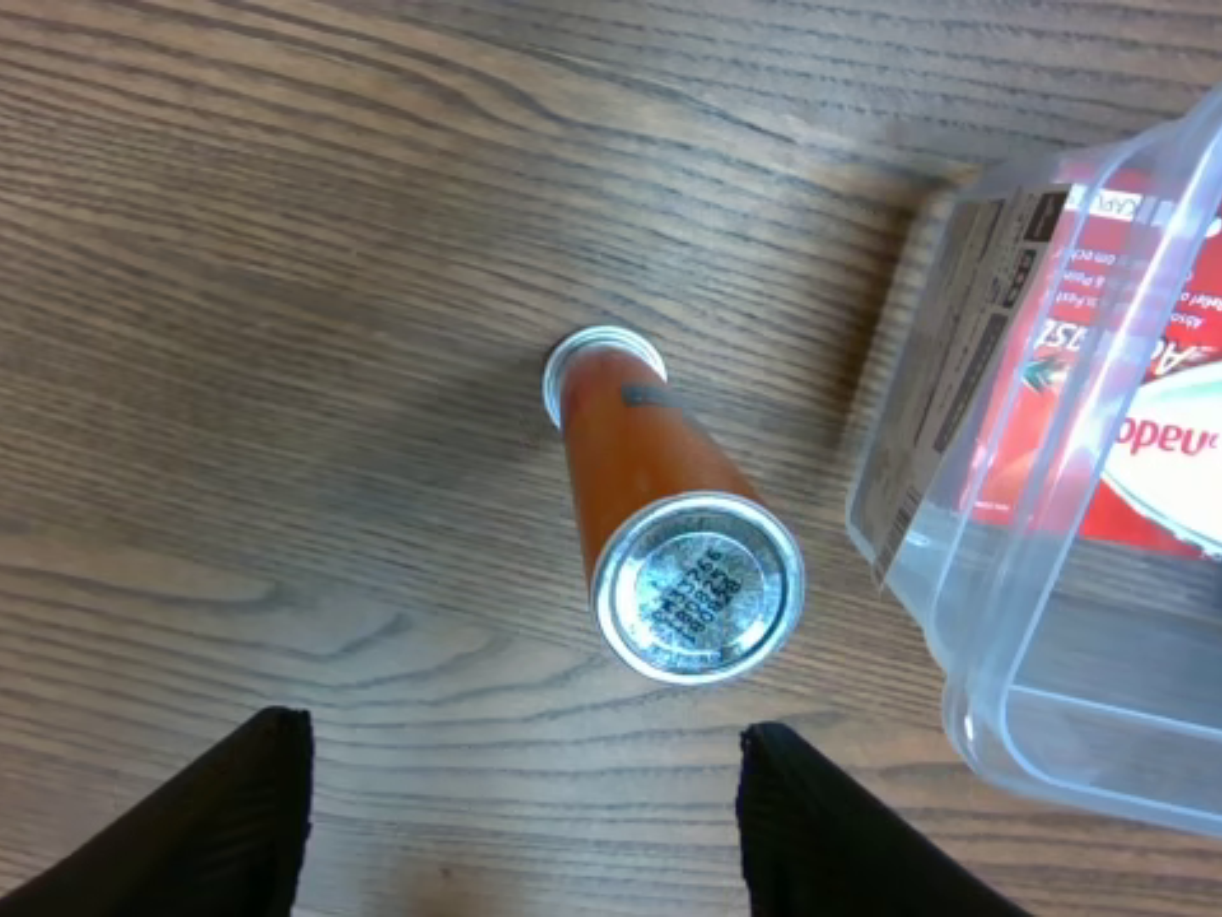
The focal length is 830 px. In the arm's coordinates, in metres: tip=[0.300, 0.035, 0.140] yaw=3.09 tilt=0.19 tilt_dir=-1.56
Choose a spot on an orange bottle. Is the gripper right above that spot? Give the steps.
Orange bottle: pixel (691, 559)
Going straight down, the gripper lands at: (527, 443)
Error right in the picture ≈ 0.023 m
Error up in the picture ≈ 0.016 m, ignoring height (the point only appears below the landing spot because of the viewpoint)
Picture right, in the arm's axes = (cos(yaw), sin(yaw)) = (cos(3.09), sin(3.09)) = (-0.999, 0.052)
Picture up, in the arm's axes = (-sin(yaw), cos(yaw)) = (-0.052, -0.999)
Move = error right × picture right + error up × picture up = 0.023 × (-0.999, 0.052) + 0.016 × (-0.052, -0.999) = (-0.024, -0.015) m
New position = tip + move = (0.300, 0.035) + (-0.024, -0.015) = (0.276, 0.020) m
Distance to move = √((-0.024)² + (-0.015)²) = 0.028 m
Lined up (within 0.02 m)? 0.028 ≥ 0.02, so no
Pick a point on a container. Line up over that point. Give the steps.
Container: pixel (1126, 714)
Going straight down, the gripper lands at: (527, 443)
Error right in the picture ≈ 0.136 m
Error up in the picture ≈ -0.043 m
Picture right, in the arm's axes = (cos(yaw), sin(yaw)) = (cos(3.09), sin(3.09)) = (-0.999, 0.052)
Picture up, in the arm's axes = (-sin(yaw), cos(yaw)) = (-0.052, -0.999)
Move = error right × picture right + error up × picture up = 0.136 × (-0.999, 0.052) + (-0.043) × (-0.052, -0.999) = (-0.134, 0.050) m
New position = tip + move = (0.300, 0.035) + (-0.134, 0.050) = (0.166, 0.085) m
Distance to move = √((-0.134)² + 0.050²) = 0.143 m
Lined up to begin with (within 0.02 m)? 0.143 ≥ 0.02, so no
